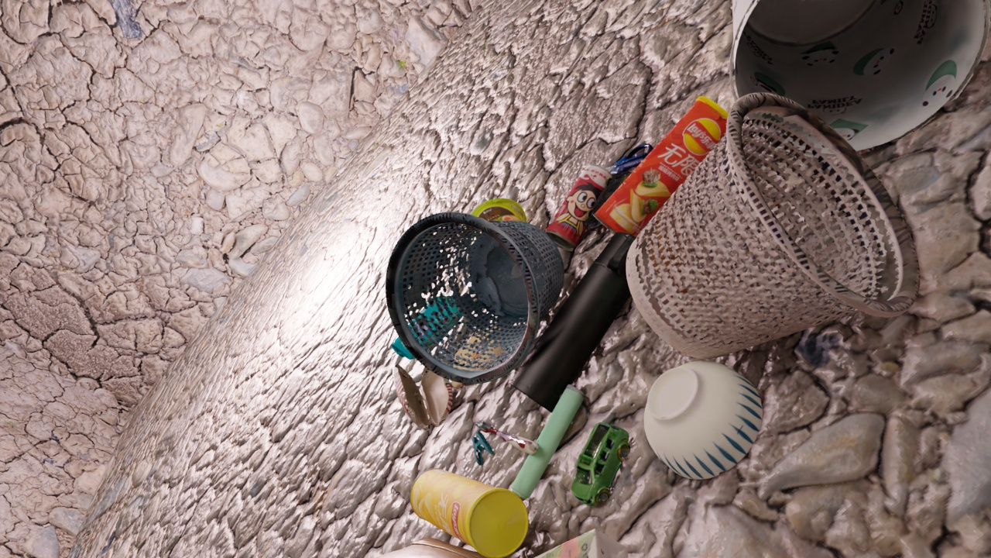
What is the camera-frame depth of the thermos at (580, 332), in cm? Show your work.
Opposite edges: (633, 239), (530, 399)
Physical span across the view ≈ 24.2 cm
Apparent span = √((633 - 530)² + (399 - 239)²) = 190 px
Focal length ≈ 710 px
Depth = focal length · physical span / apparent span = 710 · 24.2 / 190 = 90.4 cm
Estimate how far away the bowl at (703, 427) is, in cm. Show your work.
Opposite edges: (643, 420), (762, 420)
Physical span across the view ≈ 11.6 cm
Apparent span = 762 - 643 = 119 px
Depth = focal length · physical span / apparent span = 710 · 11.6 / 119 = 69.2 cm
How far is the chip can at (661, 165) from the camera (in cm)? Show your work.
Opposite edges: (721, 106), (610, 229)
Physical span across the view ≈ 22.5 cm
Apparent span = √((721 - 610)² + (229 - 106)²) = 166 px
Depth = focal length · physical span / apparent span = 710 · 22.5 / 166 = 96.2 cm
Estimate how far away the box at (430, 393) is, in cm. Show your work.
Opposite edges: (425, 369), (425, 428)
Physical span across the view ≈ 9.3 cm
Apparent span = 428 - 369 = 59 px
Depth = focal length · physical span / apparent span = 710 · 9.3 / 59 = 111.9 cm
